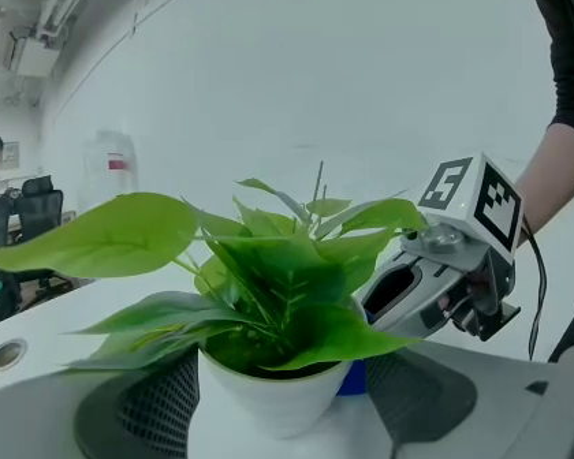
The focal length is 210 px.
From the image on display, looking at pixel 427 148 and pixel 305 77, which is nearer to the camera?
pixel 427 148

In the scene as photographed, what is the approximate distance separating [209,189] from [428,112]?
916 millimetres

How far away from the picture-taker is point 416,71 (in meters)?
0.53

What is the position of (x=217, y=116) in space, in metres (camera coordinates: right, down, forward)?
(-0.302, -0.505, 0.829)

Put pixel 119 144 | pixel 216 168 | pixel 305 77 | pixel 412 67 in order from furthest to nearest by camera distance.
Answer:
pixel 119 144 → pixel 216 168 → pixel 305 77 → pixel 412 67

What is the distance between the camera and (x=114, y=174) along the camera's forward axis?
3.344 ft

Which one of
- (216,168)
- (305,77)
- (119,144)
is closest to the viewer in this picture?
(305,77)

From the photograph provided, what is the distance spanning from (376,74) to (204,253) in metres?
0.79

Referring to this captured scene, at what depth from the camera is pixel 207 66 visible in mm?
798

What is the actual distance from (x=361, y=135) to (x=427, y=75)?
31.6 centimetres

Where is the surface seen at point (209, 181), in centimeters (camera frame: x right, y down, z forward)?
(-35.6, -22.8, 90.8)

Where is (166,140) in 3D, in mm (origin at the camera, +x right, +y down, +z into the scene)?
(-649, -493, 971)

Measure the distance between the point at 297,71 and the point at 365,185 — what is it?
19.52 inches

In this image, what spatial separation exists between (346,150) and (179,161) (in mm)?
810

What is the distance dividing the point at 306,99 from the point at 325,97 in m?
0.07

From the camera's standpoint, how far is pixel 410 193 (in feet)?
2.01

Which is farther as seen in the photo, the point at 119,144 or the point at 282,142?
the point at 119,144

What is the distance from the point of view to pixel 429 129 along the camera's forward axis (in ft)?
1.84

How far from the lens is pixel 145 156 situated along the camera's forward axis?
41.64 inches

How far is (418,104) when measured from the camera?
1.823 ft

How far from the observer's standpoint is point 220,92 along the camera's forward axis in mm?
802

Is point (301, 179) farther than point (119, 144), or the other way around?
point (119, 144)

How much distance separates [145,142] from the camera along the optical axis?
1.04 m
